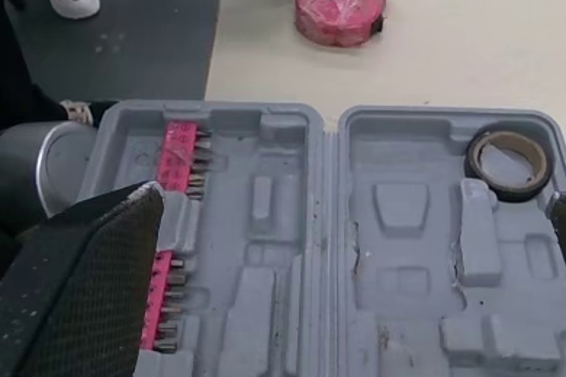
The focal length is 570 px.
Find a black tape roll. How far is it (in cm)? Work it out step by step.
Pixel: (505, 138)
Endpoints: (475, 138), (543, 188)
Apparent span = √((543 - 475)² + (188 - 138)²) = 84 px
Real span ≈ 4.3 cm
Distance from the camera = focal length × real span / apparent span = 570 × 4.3 / 84 = 29.2 cm
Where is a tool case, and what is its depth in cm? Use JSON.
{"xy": [382, 338], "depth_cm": 24.9}
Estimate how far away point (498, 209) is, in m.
0.28
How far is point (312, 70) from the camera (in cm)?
35.3
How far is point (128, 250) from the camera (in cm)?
8.4
